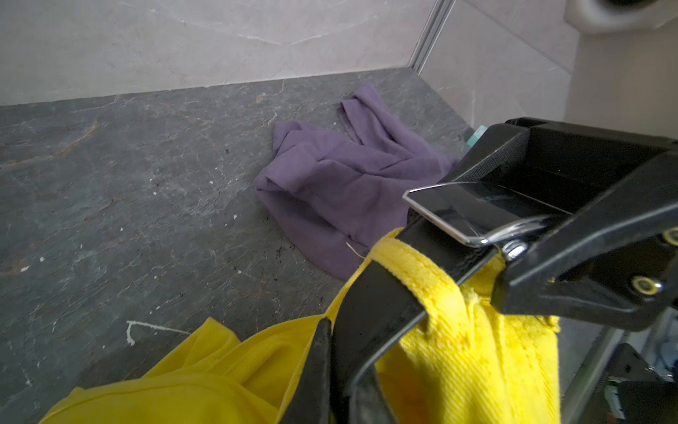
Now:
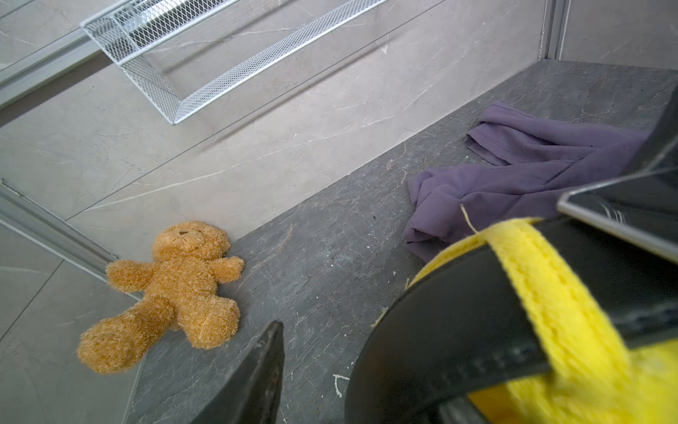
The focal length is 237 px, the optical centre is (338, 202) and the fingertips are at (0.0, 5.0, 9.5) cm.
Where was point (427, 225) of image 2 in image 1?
[281, 178]
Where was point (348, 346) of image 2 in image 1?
[156, 289]
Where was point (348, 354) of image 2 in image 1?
[153, 298]
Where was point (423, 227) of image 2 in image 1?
[276, 179]
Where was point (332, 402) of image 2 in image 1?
[117, 352]
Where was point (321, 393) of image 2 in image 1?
[103, 343]
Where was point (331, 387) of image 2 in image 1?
[120, 335]
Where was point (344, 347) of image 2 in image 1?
[151, 290]
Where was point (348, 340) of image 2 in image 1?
[158, 283]
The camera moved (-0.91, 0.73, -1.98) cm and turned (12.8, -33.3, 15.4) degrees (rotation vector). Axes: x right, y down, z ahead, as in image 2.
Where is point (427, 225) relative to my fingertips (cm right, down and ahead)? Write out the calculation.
Match in image 1: (281, 178)
Lens distortion: small
Corrected for the turn = (281, 178) rotated by (-12.8, 33.3, -15.4) degrees = (425, 229)
Parallax in y = 229 − 225 = 4 px, too small to triangulate
Estimated depth ≈ 32.7 cm
Right of the camera ≈ 12.2 cm
Down from the camera ≈ 3.0 cm
Offset = (right, down, depth) − fingertips = (12.2, 3.0, 32.7) − (0.0, 5.0, 9.5) = (12.2, -2.0, 23.2) cm
Would the fingertips close on that exact spot? no
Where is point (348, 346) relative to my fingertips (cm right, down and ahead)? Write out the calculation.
Match in image 1: (156, 289)
Lens distortion: small, but non-square pixels can throw off triangulation
Estimated depth ≈ 32.5 cm
Right of the camera ≈ 1.3 cm
Down from the camera ≈ 18.5 cm
Offset = (right, down, depth) − fingertips = (1.3, 18.5, 32.5) − (0.0, 5.0, 9.5) = (1.3, 13.5, 23.0) cm
Would the fingertips close on that exact spot? no
